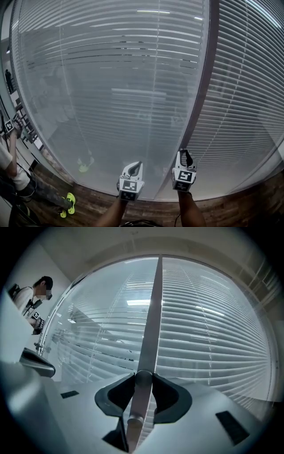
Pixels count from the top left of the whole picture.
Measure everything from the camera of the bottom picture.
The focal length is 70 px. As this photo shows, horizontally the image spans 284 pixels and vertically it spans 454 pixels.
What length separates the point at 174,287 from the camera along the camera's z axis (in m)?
0.215

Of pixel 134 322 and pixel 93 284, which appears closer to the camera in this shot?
pixel 134 322

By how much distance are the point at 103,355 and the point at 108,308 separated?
17.1cm

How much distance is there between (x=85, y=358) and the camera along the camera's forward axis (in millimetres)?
181

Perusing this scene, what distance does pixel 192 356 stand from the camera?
13.5 centimetres

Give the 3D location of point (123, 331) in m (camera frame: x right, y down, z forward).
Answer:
(-0.054, -0.024, 0.190)

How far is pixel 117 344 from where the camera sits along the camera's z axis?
180 mm

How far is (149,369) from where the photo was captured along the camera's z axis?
0.121 metres

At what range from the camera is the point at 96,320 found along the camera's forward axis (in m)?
0.222

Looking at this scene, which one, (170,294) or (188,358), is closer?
(188,358)

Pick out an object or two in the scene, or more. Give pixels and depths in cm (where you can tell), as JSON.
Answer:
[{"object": "person", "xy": [34, 298]}, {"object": "grey round wand", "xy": [143, 379], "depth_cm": 11.1}]

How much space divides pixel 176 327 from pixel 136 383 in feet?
0.527

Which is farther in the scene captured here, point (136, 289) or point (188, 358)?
point (136, 289)

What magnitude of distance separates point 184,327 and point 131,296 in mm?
216

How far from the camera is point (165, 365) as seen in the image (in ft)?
0.457

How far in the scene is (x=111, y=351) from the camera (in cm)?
17.6

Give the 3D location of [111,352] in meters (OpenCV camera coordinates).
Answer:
(-0.086, 0.035, 0.175)

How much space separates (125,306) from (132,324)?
0.082 metres
